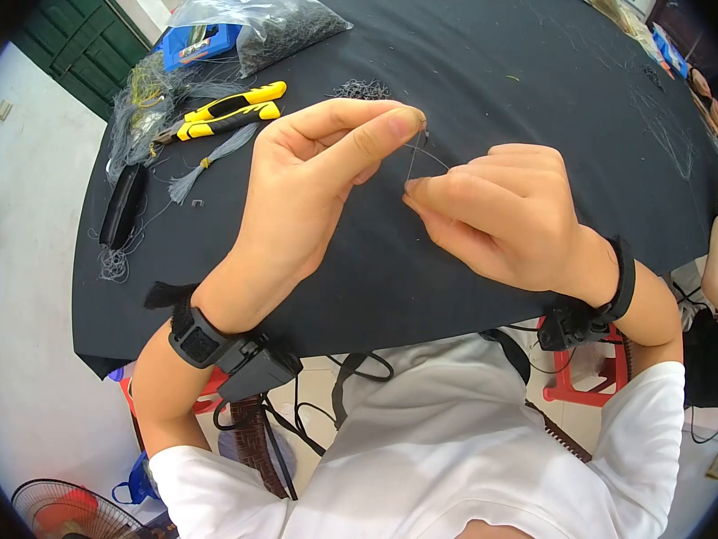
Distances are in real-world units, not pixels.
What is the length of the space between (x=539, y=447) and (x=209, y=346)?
269mm

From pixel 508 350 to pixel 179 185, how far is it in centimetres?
47.6

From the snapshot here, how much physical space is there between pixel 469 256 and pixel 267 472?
1.008 feet

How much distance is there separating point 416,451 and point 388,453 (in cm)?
2.5

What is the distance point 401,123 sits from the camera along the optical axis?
0.106 m

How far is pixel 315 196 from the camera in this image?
4.38 inches

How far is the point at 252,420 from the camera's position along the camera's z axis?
26.7 centimetres

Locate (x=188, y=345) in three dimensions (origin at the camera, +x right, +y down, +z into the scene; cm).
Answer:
(-10.4, 4.6, 14.0)

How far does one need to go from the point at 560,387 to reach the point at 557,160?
1.001 m

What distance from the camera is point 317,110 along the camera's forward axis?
118 mm

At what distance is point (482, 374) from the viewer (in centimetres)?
30.7

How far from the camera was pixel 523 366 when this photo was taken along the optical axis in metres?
0.344

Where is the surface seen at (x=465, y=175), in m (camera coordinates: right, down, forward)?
(0.038, -0.034, 0.090)

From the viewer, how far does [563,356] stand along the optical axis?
704mm

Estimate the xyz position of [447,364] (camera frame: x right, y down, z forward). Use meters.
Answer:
(0.110, 0.118, 0.315)

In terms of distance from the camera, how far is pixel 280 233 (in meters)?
0.118

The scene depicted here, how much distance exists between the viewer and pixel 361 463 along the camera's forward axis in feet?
0.652
